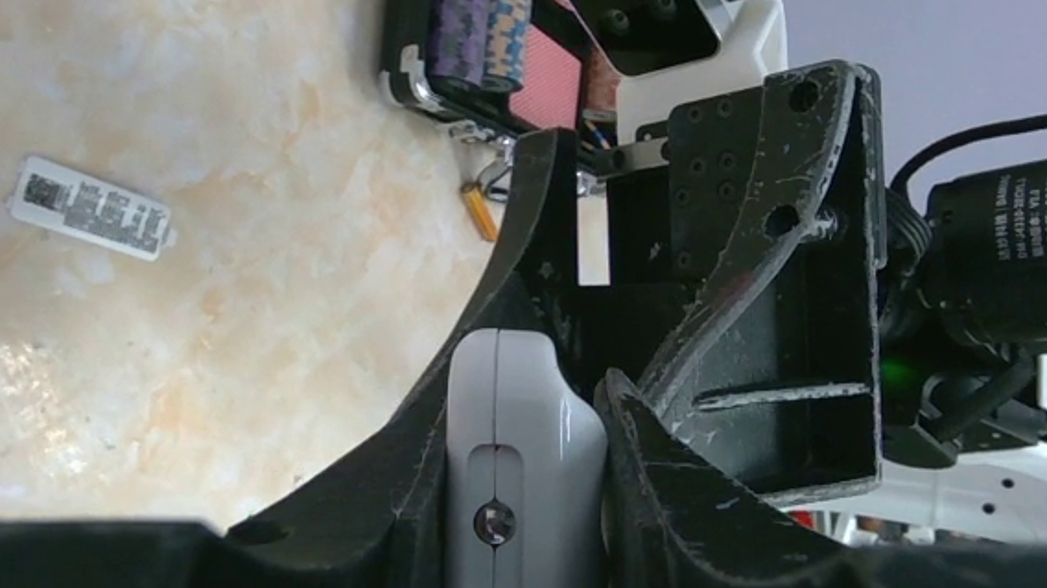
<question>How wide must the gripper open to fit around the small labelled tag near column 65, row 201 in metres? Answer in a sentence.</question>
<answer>Edge to edge, the small labelled tag near column 65, row 201 spans 0.023 m.</answer>
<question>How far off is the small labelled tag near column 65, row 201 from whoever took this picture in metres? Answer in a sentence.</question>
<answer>The small labelled tag near column 65, row 201 has a depth from the camera of 0.294 m.</answer>
